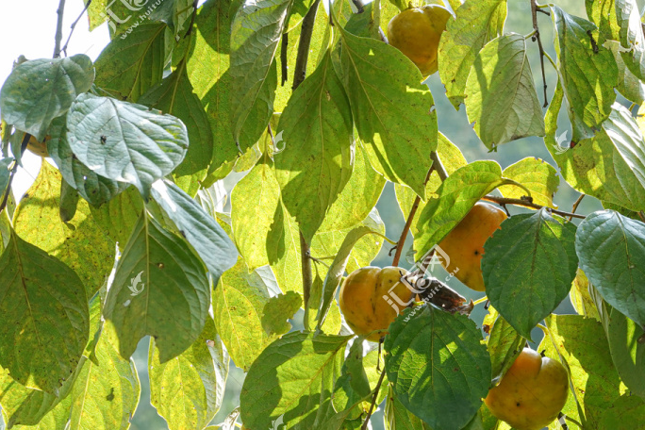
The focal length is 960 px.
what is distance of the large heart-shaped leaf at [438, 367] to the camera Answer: 66.3cm
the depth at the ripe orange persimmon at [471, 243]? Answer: 72.6cm
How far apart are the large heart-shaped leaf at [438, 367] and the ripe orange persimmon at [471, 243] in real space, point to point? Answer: 11.1cm
